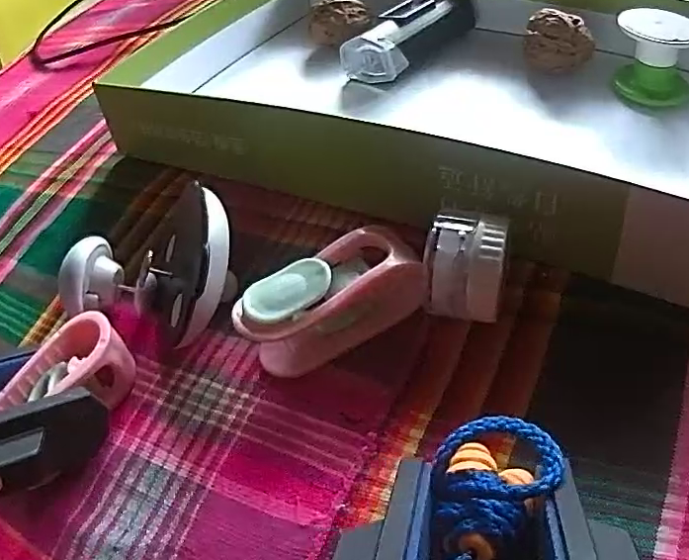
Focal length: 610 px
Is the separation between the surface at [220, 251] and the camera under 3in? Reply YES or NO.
NO
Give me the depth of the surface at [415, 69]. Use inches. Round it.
10in
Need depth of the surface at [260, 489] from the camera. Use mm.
133mm
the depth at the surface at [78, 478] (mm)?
144mm
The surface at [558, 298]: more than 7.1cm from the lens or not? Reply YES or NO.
YES
